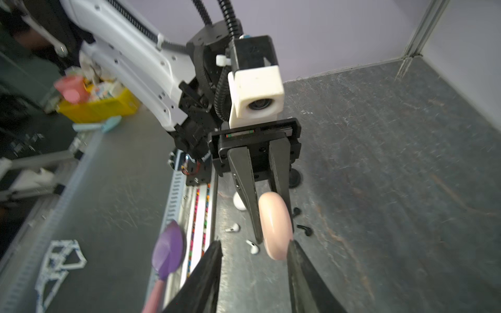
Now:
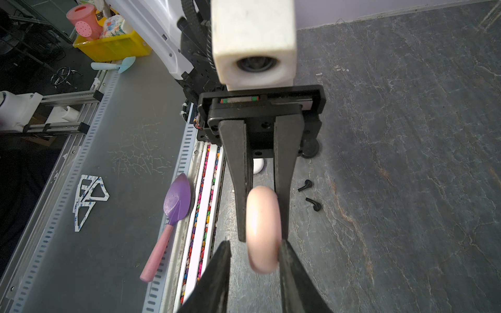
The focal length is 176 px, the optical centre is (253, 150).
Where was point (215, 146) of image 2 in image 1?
[205, 189]
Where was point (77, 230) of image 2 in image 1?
[40, 311]
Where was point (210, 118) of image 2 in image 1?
[220, 148]
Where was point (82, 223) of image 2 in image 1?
[49, 301]
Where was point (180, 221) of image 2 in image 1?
[171, 274]
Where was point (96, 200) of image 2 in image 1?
[69, 268]
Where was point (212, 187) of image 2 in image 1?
[204, 230]
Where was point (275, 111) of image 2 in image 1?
[268, 138]
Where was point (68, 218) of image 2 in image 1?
[29, 299]
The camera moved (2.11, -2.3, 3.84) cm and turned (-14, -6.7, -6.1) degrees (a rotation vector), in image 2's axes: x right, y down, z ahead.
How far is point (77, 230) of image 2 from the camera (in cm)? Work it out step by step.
Same point in image 1: (40, 311)
Lens distortion: small, but non-square pixels can throw off triangulation
Estimated depth: about 46.5 cm
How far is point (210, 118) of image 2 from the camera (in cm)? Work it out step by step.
Same point in image 1: (220, 148)
Lens distortion: small
Without the rotation = (220, 148) rotated by (14, 6.7, 6.1) degrees = (243, 102)
Parallax in x = 243 - 210 = 33 px
Pixels from centre = 243 - 253 = -10 px
Depth = (focal length * move right - pixels from centre * move ahead) / parallax = (176 * 2.11 - (-10) * 3.84) / 33 = (371.36 - (-38.4)) / 33 = 409.76 / 33 = 12.4 cm
